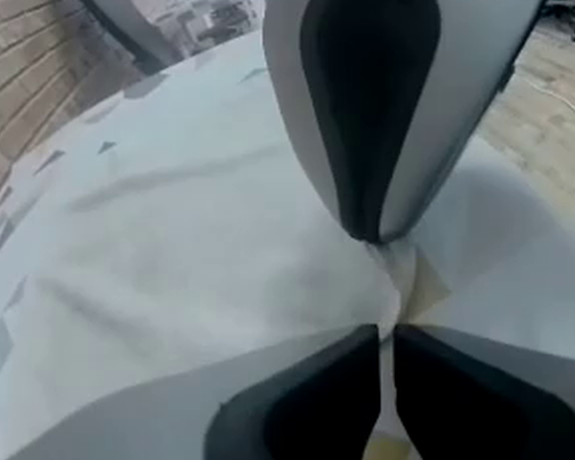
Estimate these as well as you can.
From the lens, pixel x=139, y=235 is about 8.7 inches away.
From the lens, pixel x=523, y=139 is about 37.2 inches away.
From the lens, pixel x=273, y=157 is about 8.5 inches away.
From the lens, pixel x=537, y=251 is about 4.0 inches away.
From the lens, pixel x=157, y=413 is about 5.4 inches away.
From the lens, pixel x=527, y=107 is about 40.2 inches away.
